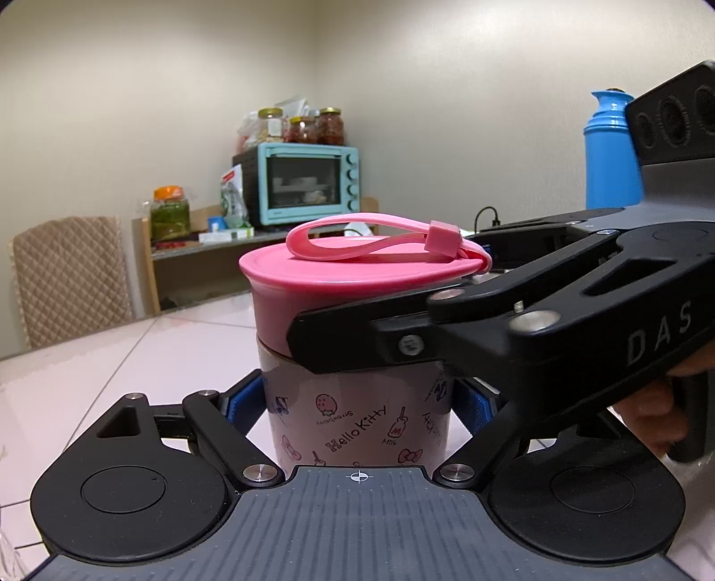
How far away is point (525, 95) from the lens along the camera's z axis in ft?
2.579

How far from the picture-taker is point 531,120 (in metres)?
0.800

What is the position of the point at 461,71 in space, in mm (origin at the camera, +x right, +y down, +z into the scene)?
(345, -746, 896)

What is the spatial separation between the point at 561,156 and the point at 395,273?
0.969m

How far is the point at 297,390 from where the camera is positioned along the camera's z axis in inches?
4.20

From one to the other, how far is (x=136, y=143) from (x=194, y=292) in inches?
23.72

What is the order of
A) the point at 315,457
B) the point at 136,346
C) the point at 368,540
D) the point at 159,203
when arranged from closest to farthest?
the point at 368,540 → the point at 315,457 → the point at 136,346 → the point at 159,203

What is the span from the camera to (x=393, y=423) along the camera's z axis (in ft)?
0.352

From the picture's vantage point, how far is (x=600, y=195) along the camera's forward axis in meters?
0.365

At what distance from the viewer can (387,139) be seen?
117.1cm

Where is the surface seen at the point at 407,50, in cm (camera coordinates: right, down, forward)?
(18.7, -91.7, 100.0)

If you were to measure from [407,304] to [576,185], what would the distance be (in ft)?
3.154

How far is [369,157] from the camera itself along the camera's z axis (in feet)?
4.100

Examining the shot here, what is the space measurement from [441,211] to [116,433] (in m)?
1.131

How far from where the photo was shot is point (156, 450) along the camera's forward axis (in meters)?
0.063

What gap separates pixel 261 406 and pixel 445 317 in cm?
8.0

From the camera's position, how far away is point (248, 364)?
32.6cm

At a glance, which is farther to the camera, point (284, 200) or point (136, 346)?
point (284, 200)

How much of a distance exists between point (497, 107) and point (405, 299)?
3.473 ft

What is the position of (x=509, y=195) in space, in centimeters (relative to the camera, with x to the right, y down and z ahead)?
(46.2, -30.7, 91.7)

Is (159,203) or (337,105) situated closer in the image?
(159,203)

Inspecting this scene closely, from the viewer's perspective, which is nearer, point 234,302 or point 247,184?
point 234,302

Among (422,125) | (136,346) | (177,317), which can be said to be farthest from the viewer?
(422,125)
